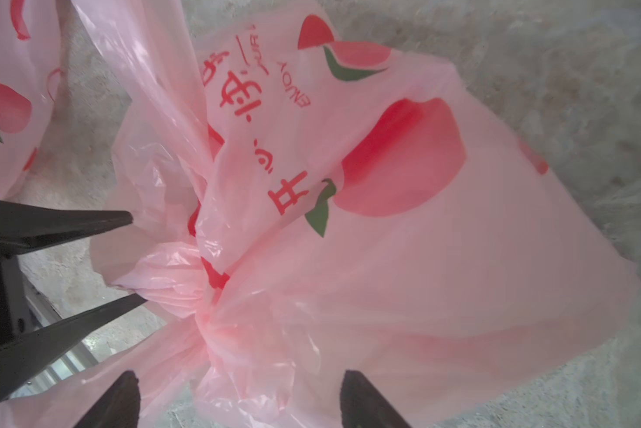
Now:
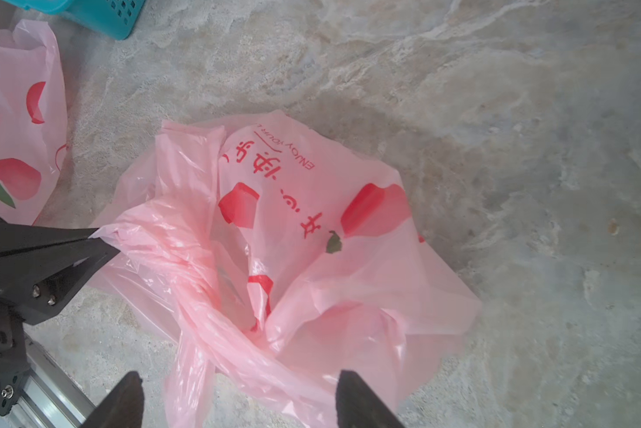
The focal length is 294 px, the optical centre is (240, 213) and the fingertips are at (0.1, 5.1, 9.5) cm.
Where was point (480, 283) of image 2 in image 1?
[621, 256]
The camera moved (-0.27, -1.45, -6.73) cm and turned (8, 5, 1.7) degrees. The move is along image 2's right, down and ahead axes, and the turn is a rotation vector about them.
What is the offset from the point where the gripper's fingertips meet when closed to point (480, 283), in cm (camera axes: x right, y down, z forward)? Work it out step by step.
Match in image 1: (621, 256)
Lens distortion: small
With the camera's turn undone = (621, 256) rotated by (-8, -5, -1.7) degrees = (569, 282)
Parallax in x = 569 - 480 = 89 px
Pixels from centre = 569 - 240 = 329 px
Depth = (focal length * move right - pixels from centre * move ahead) / parallax = (294 * (-0.27) - 329 * (-6.73)) / 89 = (-79.38 - (-2214.17)) / 89 = 2134.79 / 89 = 24.0 cm
Right of the camera ≈ 19.8 cm
Down from the camera ≈ 5.2 cm
Offset = (right, down, depth) - fingertips = (19.8, 5.2, 24.0) - (0.1, 5.1, 9.5) = (19.7, 0.1, 14.5) cm
If I closed now, would that point be between the fingertips? no
